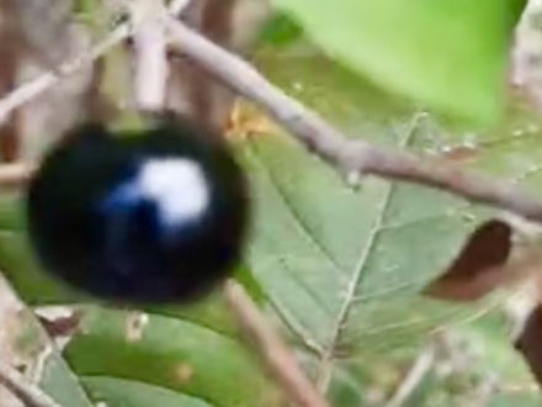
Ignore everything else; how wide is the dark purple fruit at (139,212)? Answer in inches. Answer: 0.4
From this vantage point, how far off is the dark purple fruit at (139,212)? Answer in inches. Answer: 5.4
